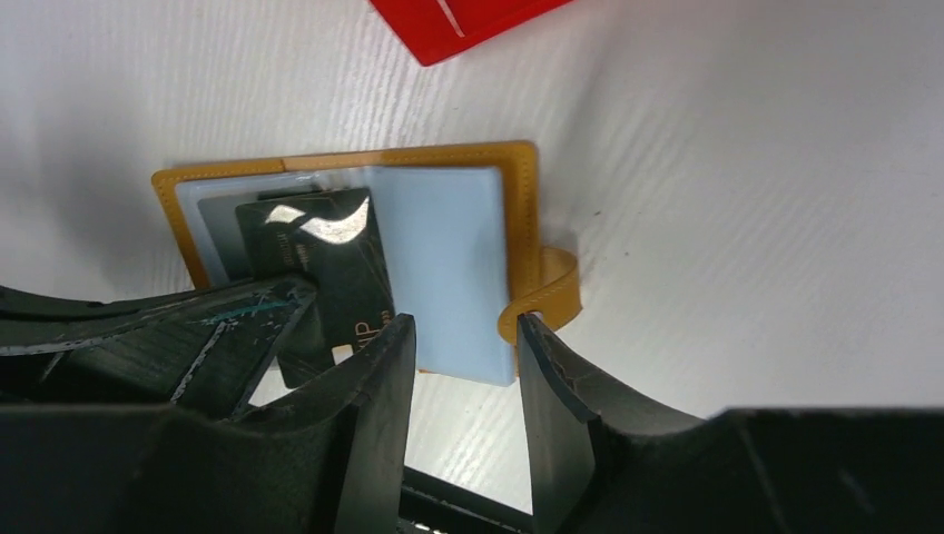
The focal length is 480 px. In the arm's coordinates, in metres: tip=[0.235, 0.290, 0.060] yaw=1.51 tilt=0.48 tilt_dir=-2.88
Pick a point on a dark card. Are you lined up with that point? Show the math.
Dark card: at (310, 233)
Going straight down, the gripper lands at: (485, 261)
Error right in the image ≈ -0.076 m
Error up in the image ≈ 0.006 m
Image right, in the arm's axes = (cos(yaw), sin(yaw)) = (cos(1.51), sin(1.51)) = (0.061, 0.998)
Image up, in the arm's axes = (-sin(yaw), cos(yaw)) = (-0.998, 0.061)
Move = error right · image right + error up · image up = -0.076 · (0.061, 0.998) + 0.006 · (-0.998, 0.061) = (-0.011, -0.075) m
New position = tip + move = (0.235, 0.290) + (-0.011, -0.075) = (0.224, 0.215) m
Distance to move = √((-0.011)² + (-0.075)²) = 0.076 m
Lined up (within 0.02 m)? 0.076 ≥ 0.02, so no
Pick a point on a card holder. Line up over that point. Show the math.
Card holder: at (542, 266)
Going straight down, the gripper lands at: (485, 261)
Error right in the image ≈ 0.023 m
Error up in the image ≈ -0.003 m
Image right, in the arm's axes = (cos(yaw), sin(yaw)) = (cos(1.51), sin(1.51)) = (0.061, 0.998)
Image up, in the arm's axes = (-sin(yaw), cos(yaw)) = (-0.998, 0.061)
Move = error right · image right + error up · image up = 0.023 · (0.061, 0.998) + (-0.003) · (-0.998, 0.061) = (0.004, 0.023) m
New position = tip + move = (0.235, 0.290) + (0.004, 0.023) = (0.239, 0.313) m
Distance to move = √(0.004² + 0.023²) = 0.023 m
Lined up before moving (within 0.02 m)? 0.023 ≥ 0.02, so no
